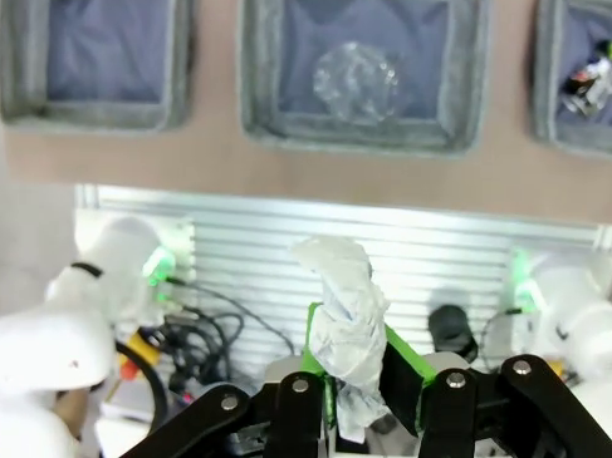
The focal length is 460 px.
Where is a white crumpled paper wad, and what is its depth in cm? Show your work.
Location: (348, 305)
Opposite edges: (306, 343), (384, 330)
Size in pixels = √((384 - 306)² + (343 - 330)²) = 79 px
Real size ≈ 2.1 cm
Distance = focal length × real size / size in pixels = 460 × 2.1 / 79 = 12.2 cm
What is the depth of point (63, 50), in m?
0.56
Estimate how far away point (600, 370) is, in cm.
56.7
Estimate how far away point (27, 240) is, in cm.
169.8
